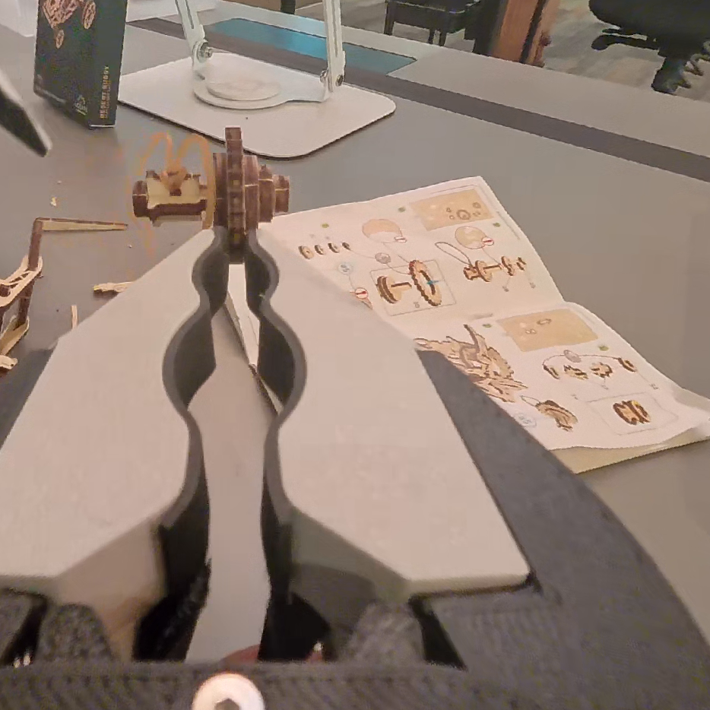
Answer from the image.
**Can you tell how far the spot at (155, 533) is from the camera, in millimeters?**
67 mm

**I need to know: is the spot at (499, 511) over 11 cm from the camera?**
no

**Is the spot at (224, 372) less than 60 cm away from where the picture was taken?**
yes

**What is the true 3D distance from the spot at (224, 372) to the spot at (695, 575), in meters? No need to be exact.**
0.17 m

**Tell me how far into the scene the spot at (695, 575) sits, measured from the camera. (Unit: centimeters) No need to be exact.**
23 cm

